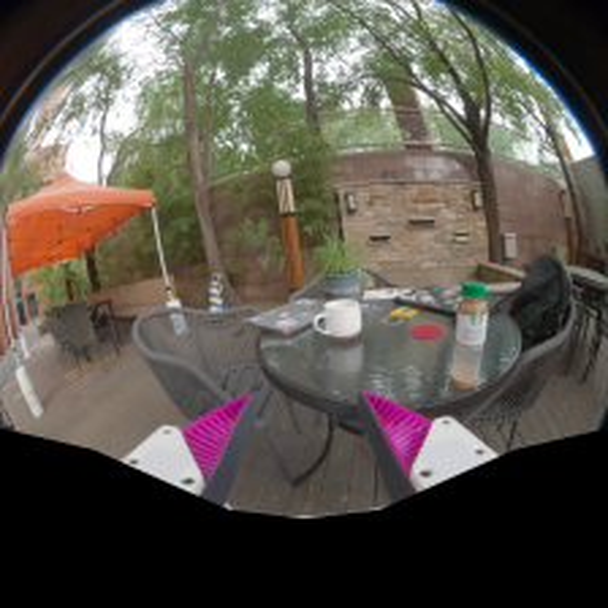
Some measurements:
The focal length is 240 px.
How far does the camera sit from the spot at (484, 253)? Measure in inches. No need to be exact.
119

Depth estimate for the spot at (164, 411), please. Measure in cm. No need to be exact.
139

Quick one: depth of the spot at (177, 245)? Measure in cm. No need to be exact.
361

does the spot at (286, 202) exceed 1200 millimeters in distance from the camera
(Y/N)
Y.

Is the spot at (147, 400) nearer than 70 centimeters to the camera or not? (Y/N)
N.

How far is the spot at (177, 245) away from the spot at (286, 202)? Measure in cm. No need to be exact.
217

